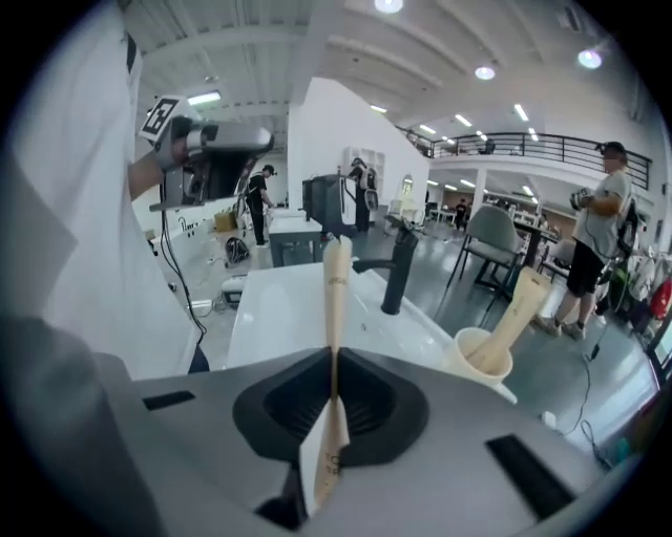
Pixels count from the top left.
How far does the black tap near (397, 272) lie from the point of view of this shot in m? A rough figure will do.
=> approximately 0.3 metres
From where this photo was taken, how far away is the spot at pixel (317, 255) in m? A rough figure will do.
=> approximately 1.3 metres
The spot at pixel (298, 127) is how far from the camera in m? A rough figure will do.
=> approximately 2.1 metres
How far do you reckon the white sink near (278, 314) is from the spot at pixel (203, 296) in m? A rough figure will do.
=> approximately 1.9 metres
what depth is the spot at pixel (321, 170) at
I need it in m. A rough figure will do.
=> approximately 3.1 metres
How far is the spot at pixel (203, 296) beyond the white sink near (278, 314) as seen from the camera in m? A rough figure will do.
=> approximately 1.2 metres
